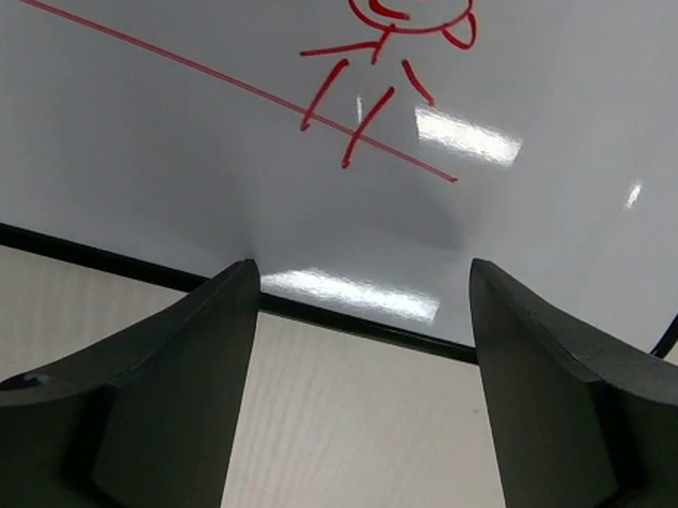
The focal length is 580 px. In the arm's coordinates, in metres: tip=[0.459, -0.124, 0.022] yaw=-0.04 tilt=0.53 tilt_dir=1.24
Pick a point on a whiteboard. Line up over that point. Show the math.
Whiteboard: pixel (112, 8)
Spot straight below the gripper: (351, 253)
Offset right in the picture ≈ -0.054 m
Offset up in the picture ≈ 0.065 m
Picture right, in the arm's axes = (cos(yaw), sin(yaw)) = (cos(-0.04), sin(-0.04)) = (0.999, -0.040)
Picture up, in the arm's axes = (-sin(yaw), cos(yaw)) = (0.040, 0.999)
Move = offset right × picture right + offset up × picture up = -0.054 × (0.999, -0.040) + 0.065 × (0.040, 0.999) = (-0.051, 0.067) m
Target = tip + move = (0.459, -0.124) + (-0.051, 0.067) = (0.408, -0.057) m
Distance to move = √((-0.051)² + 0.067²) = 0.084 m
Lined up before moving (within 0.02 m)? 0.084 ≥ 0.02, so no
